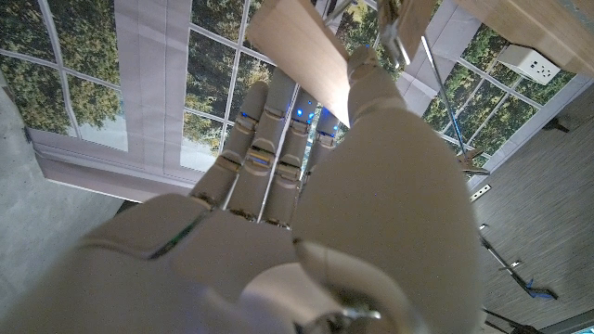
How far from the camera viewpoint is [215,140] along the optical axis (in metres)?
0.668

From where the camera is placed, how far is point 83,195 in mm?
1010

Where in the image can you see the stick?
[299,48]

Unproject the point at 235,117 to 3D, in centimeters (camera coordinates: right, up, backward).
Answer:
(-19.9, 16.1, -62.8)

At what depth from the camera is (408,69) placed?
61.1 cm

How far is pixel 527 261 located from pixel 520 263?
0.150 feet

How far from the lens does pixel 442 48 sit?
592mm

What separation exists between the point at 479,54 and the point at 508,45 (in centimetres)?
8.5

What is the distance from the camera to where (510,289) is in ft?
4.895

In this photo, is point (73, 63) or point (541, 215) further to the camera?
point (541, 215)

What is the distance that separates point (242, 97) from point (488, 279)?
2142 millimetres

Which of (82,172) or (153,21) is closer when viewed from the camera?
(153,21)

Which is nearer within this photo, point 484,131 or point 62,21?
point 62,21

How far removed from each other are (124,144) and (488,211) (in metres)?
2.348

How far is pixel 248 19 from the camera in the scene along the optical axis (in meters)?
0.495

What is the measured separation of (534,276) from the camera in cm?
140.6

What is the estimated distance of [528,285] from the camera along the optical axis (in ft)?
4.661

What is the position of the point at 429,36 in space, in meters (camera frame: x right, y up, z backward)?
(0.354, 0.351, -0.568)
